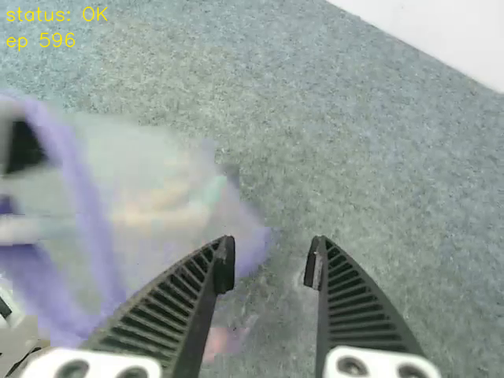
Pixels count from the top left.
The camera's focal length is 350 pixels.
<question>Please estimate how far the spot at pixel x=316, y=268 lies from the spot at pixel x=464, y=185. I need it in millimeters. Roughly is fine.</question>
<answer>331 mm</answer>
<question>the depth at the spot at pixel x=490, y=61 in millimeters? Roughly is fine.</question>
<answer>410 mm</answer>
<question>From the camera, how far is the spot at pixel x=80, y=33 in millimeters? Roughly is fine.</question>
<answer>474 mm</answer>
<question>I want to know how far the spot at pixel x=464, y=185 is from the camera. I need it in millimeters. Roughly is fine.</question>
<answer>382 mm</answer>
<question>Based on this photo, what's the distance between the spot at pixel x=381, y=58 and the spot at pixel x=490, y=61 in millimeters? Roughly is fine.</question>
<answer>122 mm</answer>
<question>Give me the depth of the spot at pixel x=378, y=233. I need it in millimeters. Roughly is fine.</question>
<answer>355 mm</answer>
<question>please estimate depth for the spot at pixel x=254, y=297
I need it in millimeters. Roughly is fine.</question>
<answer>326 mm</answer>
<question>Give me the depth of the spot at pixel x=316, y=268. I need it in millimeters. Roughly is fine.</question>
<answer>120 mm</answer>
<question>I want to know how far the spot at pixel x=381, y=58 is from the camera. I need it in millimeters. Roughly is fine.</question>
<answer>462 mm</answer>
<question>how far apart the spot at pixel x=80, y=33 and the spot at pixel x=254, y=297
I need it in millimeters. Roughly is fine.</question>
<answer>412 mm</answer>
